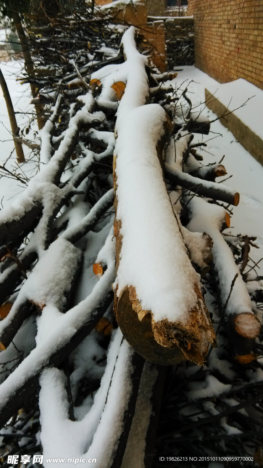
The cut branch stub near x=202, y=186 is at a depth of 56.6 inches.
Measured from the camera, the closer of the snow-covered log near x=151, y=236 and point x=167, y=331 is point x=167, y=331.
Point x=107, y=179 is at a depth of 71.8 inches.
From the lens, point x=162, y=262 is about 30.7 inches away.
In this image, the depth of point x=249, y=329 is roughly 40.7 inches.
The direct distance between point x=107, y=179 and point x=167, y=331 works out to 49.2 inches.
